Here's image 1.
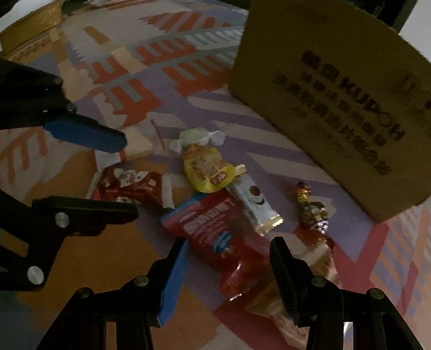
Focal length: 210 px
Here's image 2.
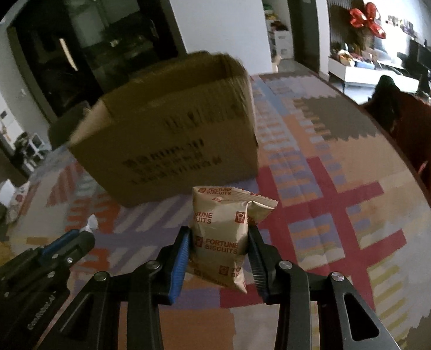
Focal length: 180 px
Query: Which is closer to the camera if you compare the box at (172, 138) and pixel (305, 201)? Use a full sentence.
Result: Between pixel (305, 201) and the box at (172, 138), the nearer to the camera turns out to be the box at (172, 138).
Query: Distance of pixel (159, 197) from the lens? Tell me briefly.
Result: Looking through the camera, pixel (159, 197) is about 0.270 metres away.
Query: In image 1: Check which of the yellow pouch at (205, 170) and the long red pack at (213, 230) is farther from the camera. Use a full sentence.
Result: Of the yellow pouch at (205, 170) and the long red pack at (213, 230), the more remote from the camera is the yellow pouch.
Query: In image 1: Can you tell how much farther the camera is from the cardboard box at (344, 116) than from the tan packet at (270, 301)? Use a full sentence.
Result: Relative to the tan packet at (270, 301), the cardboard box at (344, 116) is further back by 0.037 metres.
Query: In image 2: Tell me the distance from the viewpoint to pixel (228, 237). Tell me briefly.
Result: Pixel (228, 237) appears at a camera distance of 0.104 metres.
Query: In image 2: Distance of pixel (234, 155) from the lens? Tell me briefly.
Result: Along the camera's viewing axis, pixel (234, 155) is 0.220 metres out.
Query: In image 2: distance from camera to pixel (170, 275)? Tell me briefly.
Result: From the lens, pixel (170, 275) is about 0.070 metres away.
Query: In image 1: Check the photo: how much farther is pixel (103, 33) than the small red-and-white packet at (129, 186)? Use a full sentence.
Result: The front-to-back separation from the small red-and-white packet at (129, 186) back to pixel (103, 33) is 0.184 metres.
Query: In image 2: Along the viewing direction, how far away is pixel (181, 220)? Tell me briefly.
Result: Along the camera's viewing axis, pixel (181, 220) is 0.245 metres out.
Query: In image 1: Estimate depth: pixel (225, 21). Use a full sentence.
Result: From the look of it, pixel (225, 21) is 0.413 metres from the camera.
